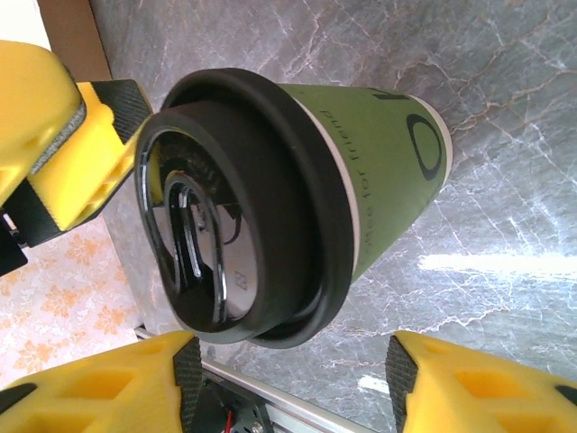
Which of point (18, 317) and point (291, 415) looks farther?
point (18, 317)

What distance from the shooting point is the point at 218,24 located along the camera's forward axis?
249 millimetres

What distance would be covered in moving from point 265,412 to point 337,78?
0.36 metres

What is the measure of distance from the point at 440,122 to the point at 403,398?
122mm

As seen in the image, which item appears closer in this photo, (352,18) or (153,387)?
(153,387)

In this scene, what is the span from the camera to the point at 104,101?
4.90 inches

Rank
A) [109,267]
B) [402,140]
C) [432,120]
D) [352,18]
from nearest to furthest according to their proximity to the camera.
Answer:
[402,140] < [432,120] < [352,18] < [109,267]

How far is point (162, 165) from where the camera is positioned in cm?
11.0

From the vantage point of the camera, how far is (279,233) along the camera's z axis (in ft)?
0.27

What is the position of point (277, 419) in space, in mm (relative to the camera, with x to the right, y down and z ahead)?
(-16, 221, 377)

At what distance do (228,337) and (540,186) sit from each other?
136 millimetres

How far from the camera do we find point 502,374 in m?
0.07

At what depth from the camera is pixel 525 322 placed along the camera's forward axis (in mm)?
165

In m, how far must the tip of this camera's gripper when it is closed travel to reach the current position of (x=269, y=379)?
0.30

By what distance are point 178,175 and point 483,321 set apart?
0.17m

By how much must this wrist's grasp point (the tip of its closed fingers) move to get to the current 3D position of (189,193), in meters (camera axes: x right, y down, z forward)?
(-0.031, -0.041, 0.013)

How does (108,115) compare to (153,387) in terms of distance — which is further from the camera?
(108,115)

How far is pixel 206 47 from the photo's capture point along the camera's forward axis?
0.27 meters

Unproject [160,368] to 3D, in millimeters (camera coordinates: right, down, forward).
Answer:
(-26, 31, 69)

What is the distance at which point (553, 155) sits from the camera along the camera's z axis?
138 mm

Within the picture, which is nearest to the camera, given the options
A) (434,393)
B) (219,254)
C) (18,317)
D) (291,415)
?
(434,393)

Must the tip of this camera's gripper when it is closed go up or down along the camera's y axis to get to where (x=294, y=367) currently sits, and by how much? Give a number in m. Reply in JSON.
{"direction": "down", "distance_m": 0.105}

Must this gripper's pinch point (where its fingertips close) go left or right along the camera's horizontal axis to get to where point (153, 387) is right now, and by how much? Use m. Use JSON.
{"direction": "left", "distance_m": 0.026}

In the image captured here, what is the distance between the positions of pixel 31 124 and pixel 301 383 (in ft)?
1.02

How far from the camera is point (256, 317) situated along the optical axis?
8.8 cm

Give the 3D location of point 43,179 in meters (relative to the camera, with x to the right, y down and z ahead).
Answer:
(-0.094, -0.013, 0.131)

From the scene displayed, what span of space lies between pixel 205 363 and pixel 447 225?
1.315 ft
